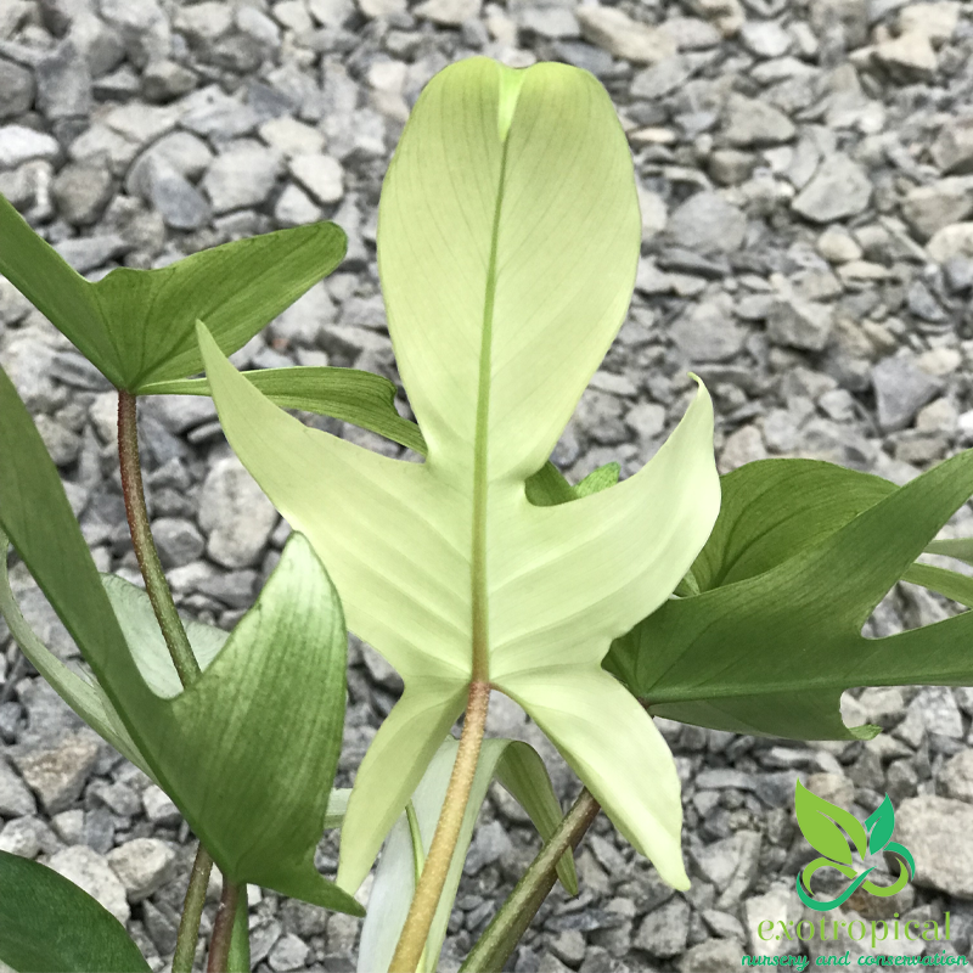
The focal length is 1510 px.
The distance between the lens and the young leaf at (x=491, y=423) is 337 millimeters.
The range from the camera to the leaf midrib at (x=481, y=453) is 339 millimeters.
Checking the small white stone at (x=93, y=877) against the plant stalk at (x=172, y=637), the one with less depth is the plant stalk.
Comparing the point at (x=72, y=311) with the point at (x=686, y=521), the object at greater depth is the point at (x=72, y=311).
